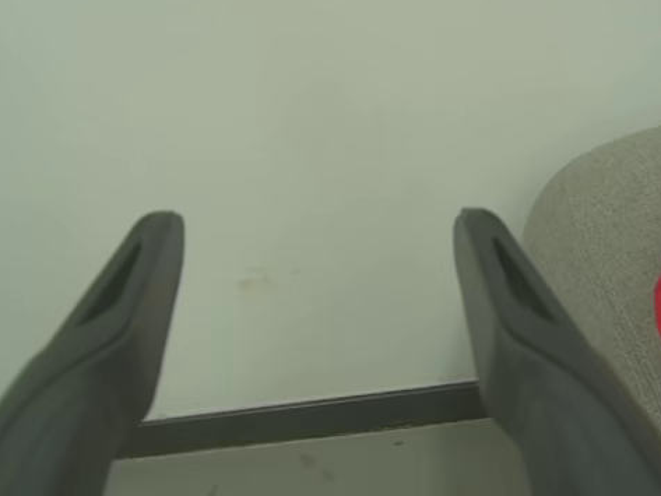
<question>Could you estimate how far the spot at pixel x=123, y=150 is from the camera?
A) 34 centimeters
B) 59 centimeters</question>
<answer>B</answer>
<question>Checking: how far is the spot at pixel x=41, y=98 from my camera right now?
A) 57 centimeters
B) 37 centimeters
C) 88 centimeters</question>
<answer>A</answer>
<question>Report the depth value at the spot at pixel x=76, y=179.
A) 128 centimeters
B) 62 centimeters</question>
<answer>B</answer>
